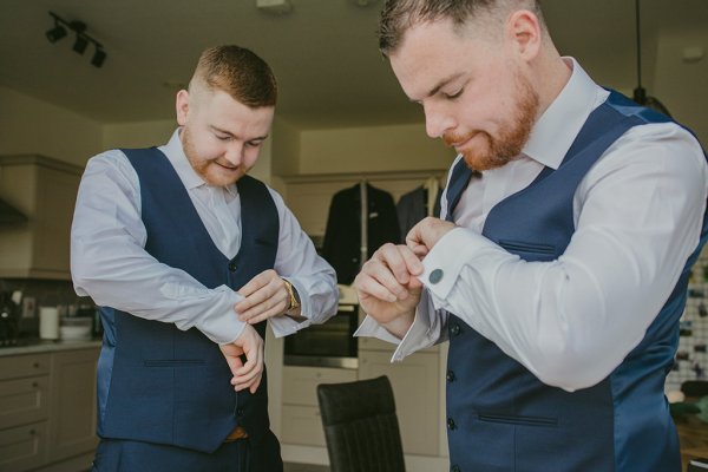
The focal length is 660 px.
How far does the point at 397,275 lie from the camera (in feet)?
3.03

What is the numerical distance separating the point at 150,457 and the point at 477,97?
3.31 feet

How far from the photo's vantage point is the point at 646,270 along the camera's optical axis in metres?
0.69

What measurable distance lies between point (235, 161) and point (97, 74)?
376cm

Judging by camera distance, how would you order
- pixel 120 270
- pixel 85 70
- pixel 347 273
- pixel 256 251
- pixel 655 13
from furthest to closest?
pixel 347 273 > pixel 85 70 > pixel 655 13 > pixel 256 251 > pixel 120 270

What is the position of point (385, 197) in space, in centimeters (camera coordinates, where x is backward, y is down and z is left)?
(-570, -33, -27)

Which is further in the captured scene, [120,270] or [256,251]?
[256,251]

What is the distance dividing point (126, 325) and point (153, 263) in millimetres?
180

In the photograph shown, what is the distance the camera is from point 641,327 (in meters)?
0.70

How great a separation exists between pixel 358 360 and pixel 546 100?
478cm

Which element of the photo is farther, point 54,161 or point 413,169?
point 413,169

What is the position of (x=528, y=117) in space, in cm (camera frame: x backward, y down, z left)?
(-92, -16, -24)

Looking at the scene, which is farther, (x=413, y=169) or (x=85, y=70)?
(x=413, y=169)

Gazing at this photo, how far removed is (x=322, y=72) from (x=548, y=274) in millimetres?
4225

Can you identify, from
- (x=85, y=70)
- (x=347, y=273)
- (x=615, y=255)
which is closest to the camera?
(x=615, y=255)

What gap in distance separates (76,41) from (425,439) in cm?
386

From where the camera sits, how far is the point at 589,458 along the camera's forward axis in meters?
0.85

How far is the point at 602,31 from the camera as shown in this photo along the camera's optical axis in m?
3.91

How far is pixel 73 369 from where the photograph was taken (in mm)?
4840

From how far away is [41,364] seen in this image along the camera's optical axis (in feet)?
14.8

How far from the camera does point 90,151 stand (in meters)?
6.14

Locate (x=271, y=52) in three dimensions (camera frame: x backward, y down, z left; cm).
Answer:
(-434, -120, 54)

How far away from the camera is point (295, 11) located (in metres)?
3.70
